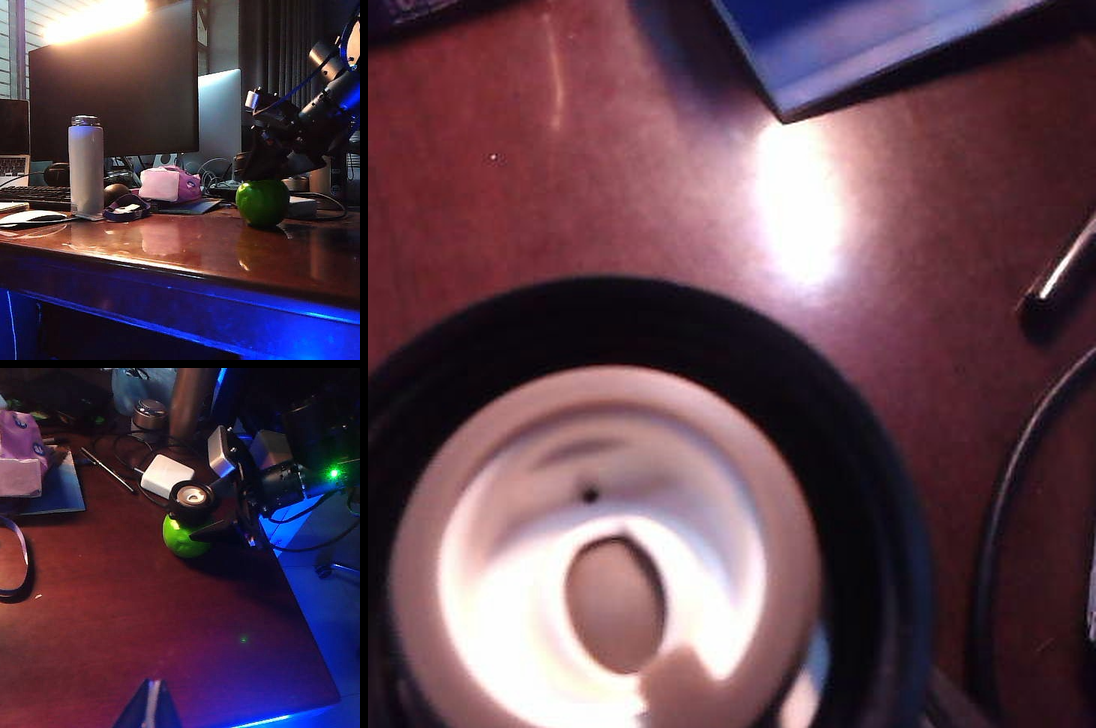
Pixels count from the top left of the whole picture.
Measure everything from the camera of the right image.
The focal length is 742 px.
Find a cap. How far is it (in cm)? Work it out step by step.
Position in the image: (600, 548)
Edge pixels: (393, 554), (816, 554)
Size in pixels = 816 − 393 = 423 px
Actual size ≈ 4.0 cm
Depth = focal length × actual size ÷ size in pixels = 742 × 4.0 ÷ 423 = 7.0 cm
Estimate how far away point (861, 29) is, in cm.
23.7
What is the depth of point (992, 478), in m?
0.18
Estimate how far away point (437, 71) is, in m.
0.25
